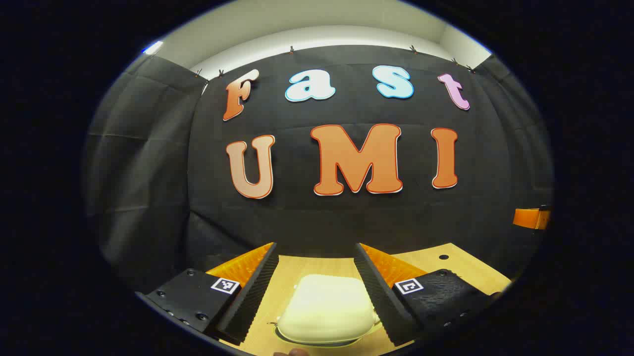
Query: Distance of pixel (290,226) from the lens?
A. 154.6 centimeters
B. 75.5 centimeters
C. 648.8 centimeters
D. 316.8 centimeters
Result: B
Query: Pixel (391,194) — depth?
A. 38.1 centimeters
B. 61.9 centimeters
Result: B
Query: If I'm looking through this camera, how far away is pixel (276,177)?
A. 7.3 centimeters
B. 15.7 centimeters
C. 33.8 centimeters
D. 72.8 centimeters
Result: D
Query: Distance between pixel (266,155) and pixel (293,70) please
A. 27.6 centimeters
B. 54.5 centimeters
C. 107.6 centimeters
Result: B
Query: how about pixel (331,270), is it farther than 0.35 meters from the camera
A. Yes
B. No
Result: A
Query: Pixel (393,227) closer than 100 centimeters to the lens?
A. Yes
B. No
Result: A
